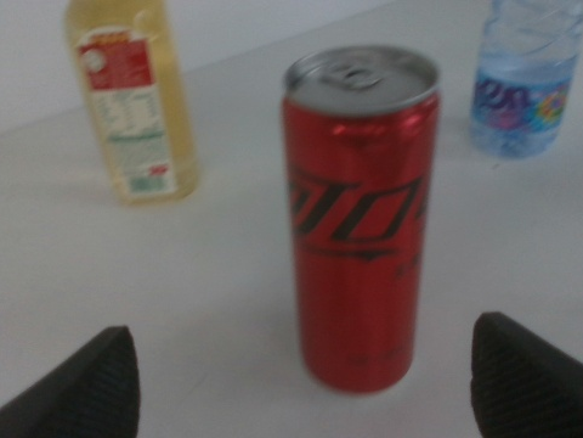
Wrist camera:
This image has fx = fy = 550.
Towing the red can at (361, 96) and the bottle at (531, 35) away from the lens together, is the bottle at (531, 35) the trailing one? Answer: No.
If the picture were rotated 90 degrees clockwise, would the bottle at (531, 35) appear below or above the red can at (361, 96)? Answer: Below.
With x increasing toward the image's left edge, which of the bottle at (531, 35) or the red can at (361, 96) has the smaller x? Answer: The bottle.
